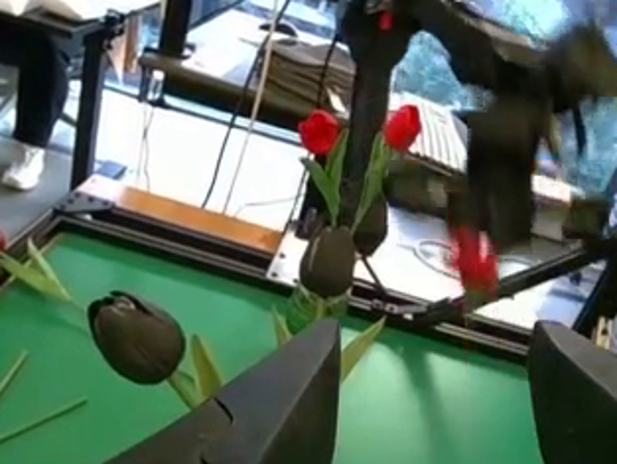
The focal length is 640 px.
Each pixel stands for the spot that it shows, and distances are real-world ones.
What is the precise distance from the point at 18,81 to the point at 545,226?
244.5cm

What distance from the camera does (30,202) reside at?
2.46m

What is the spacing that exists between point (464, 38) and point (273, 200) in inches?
23.02

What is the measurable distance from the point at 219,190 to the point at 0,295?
1.605 feet

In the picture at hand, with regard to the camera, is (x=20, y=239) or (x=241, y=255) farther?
(x=241, y=255)

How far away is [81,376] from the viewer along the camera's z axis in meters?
0.67

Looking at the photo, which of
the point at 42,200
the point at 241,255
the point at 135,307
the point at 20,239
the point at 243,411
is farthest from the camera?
the point at 42,200

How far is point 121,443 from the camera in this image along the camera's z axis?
0.60 meters

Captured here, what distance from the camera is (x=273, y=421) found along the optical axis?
2.78 inches

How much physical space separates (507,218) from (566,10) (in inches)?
129.71

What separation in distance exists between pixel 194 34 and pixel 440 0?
31.32 inches

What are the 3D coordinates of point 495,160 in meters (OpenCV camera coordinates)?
(0.148, -0.056, 0.491)

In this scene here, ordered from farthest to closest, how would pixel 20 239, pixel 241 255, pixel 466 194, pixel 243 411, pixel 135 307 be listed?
pixel 241 255
pixel 20 239
pixel 466 194
pixel 135 307
pixel 243 411

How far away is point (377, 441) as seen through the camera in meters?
0.68

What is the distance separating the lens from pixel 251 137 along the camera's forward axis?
1195 mm

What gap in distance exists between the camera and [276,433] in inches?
2.70

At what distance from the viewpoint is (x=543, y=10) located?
333.5 centimetres

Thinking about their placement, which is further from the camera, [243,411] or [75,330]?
[75,330]

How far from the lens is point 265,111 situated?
1.17 metres

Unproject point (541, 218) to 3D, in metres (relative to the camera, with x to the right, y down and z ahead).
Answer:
(0.190, -0.011, 0.502)

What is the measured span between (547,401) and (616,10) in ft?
12.31

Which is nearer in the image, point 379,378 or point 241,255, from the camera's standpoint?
point 379,378

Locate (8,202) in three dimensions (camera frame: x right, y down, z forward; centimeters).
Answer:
(-107.2, -10.6, 243.0)
